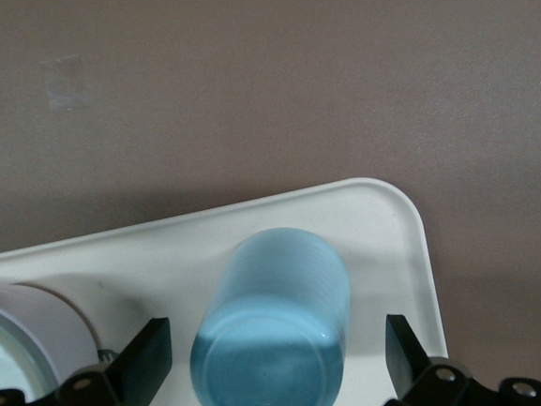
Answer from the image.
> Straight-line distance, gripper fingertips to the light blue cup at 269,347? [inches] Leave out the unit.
1.7
